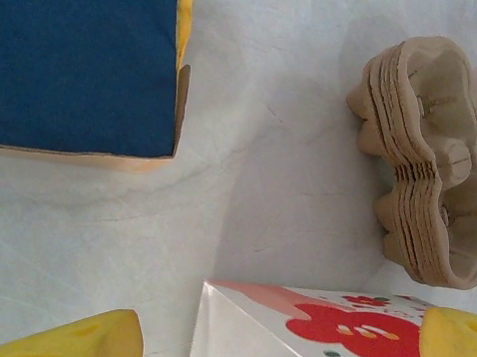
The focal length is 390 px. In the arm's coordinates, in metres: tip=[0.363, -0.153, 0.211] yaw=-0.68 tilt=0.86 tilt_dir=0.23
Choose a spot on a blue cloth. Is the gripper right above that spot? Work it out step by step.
Blue cloth: at (70, 20)
Spot straight below the gripper: (103, 283)
Gap right in the picture ~ -0.037 m
Gap up in the picture ~ 0.145 m
Picture right, in the arm's axes = (cos(yaw), sin(yaw)) = (cos(-0.68), sin(-0.68)) = (0.778, -0.629)
Picture up, in the arm's axes = (-sin(yaw), cos(yaw)) = (0.629, 0.778)
Move = gap right * picture right + gap up * picture up = -0.037 * (0.778, -0.629) + 0.145 * (0.629, 0.778) = (0.062, 0.136) m
Goal = tip + move = (0.363, -0.153) + (0.062, 0.136) = (0.425, -0.017) m
Distance to move = sqrt(0.062**2 + 0.136**2) = 0.149 m
Lined up (within 0.02 m)? 0.149 >= 0.02, so no
